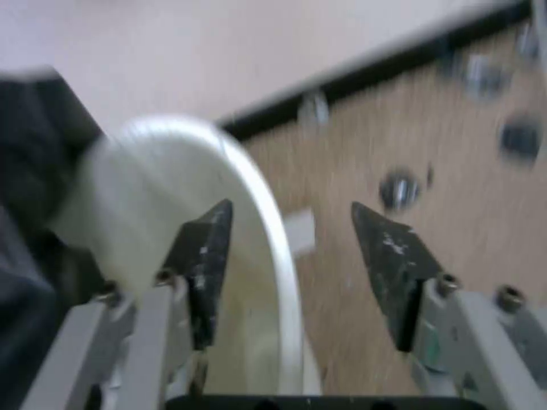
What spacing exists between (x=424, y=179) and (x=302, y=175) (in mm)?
187

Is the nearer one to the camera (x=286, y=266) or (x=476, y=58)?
(x=286, y=266)

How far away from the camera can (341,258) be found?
0.403 metres

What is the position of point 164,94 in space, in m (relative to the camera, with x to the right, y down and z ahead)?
(-0.190, -0.146, 0.477)

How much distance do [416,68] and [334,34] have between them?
15.6cm

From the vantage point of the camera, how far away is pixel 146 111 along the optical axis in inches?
19.50

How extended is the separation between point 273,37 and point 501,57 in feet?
1.203

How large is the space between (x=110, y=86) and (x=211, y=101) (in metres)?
0.162

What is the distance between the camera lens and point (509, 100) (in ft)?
1.345

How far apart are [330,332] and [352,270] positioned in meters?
0.072

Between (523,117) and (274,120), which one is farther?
(274,120)

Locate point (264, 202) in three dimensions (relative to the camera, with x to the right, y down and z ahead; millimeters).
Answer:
(-6, -2, 173)

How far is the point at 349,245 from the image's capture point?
406mm

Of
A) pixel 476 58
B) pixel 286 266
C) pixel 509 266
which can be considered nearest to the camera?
pixel 286 266

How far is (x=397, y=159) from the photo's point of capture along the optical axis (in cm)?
43.0

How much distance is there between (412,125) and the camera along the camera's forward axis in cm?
44.3

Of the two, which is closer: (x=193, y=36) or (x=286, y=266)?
(x=286, y=266)

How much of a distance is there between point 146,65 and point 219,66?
0.113 m

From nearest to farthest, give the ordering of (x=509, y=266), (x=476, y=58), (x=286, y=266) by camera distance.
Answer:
(x=286, y=266) → (x=509, y=266) → (x=476, y=58)

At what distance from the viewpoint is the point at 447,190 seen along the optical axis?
391 millimetres

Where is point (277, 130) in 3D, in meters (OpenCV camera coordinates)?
(0.006, -0.109, 0.531)

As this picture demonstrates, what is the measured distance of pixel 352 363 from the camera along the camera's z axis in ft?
1.156

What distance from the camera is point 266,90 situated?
50.3cm
